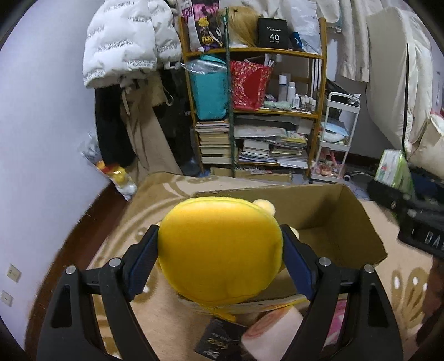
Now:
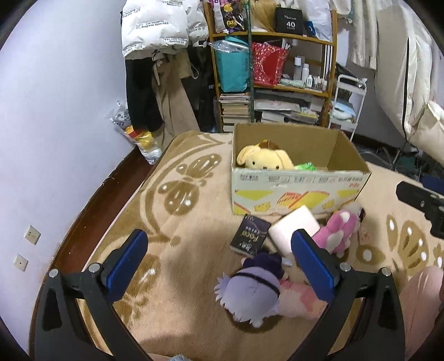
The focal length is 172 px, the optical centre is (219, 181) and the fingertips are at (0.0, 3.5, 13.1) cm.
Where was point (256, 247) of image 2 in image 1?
[225, 354]
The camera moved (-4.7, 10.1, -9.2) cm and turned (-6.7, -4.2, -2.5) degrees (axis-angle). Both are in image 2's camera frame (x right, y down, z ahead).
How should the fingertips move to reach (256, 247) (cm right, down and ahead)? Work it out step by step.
Match in image 1: (225, 354)
Lens distortion: too large to triangulate
Depth by eye ≈ 24.5 cm
Right of the camera ≈ 5.7 cm
Down from the camera ≈ 10.2 cm
From the fingertips = (right, down, depth) − fingertips = (5.7, 10.2, 24.5) − (0.0, 3.5, 13.1) = (5.7, 6.7, 11.4) cm
Is that point where the fingertips would close? no
